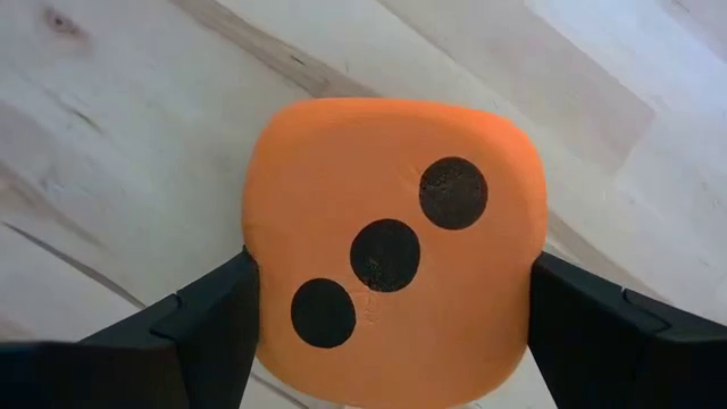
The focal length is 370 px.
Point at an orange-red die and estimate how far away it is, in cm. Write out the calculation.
Location: (392, 256)
Edge pixels: (251, 253), (537, 253)
Size in the image = 537 - 251 = 286 px
Physical size ~ 7.0 cm
Depth = focal length * physical size / size in the image = 370 * 7.0 / 286 = 9.1 cm
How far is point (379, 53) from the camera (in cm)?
16.9
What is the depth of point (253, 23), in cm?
16.2
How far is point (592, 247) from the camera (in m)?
0.18
